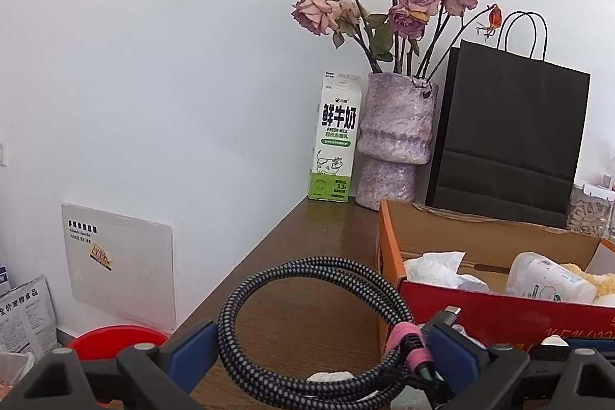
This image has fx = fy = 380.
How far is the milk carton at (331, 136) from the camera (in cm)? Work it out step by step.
Actual span ≈ 7.1 cm
Edge pixels: (316, 135), (356, 140)
Span in pixels = sqrt((356 - 316)^2 + (140 - 135)^2) = 40 px
Distance = focal length * actual span / span in pixels = 380 * 7.1 / 40 = 67.5 cm
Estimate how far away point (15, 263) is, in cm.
109.2
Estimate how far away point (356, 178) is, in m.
0.715
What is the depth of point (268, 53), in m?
0.727
